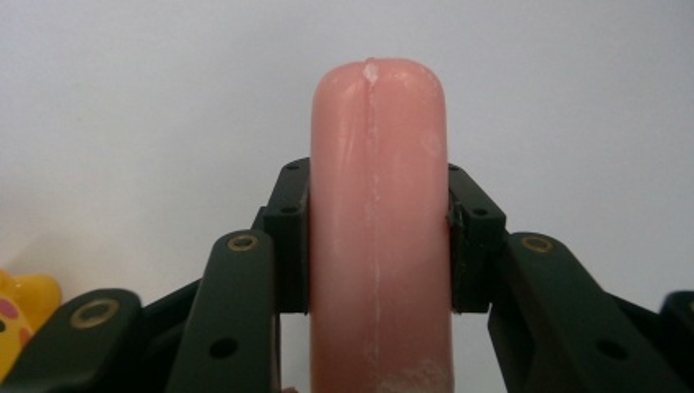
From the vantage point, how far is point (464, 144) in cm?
19.9

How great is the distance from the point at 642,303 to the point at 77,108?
0.325m

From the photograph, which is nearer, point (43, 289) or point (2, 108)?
point (43, 289)

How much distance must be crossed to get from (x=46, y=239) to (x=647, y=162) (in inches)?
12.99

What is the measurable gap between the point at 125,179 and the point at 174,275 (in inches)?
2.43

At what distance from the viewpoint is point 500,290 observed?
0.249ft

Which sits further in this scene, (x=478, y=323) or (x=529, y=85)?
(x=529, y=85)

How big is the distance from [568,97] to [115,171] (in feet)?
0.858

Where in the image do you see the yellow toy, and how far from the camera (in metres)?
[20, 315], 0.147 metres

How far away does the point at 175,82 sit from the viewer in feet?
0.684

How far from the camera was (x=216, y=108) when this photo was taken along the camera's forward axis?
0.204m

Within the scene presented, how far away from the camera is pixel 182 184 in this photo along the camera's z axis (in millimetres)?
194

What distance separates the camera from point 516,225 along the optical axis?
0.188 m

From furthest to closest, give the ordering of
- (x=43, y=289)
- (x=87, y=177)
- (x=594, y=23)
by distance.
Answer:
(x=594, y=23) → (x=87, y=177) → (x=43, y=289)

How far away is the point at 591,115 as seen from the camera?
0.203m

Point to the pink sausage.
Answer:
(377, 221)

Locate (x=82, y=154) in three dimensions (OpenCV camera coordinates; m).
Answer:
(-0.149, -0.024, 0.198)

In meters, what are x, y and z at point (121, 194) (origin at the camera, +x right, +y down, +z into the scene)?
(-0.123, -0.002, 0.193)

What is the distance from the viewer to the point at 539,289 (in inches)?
2.44
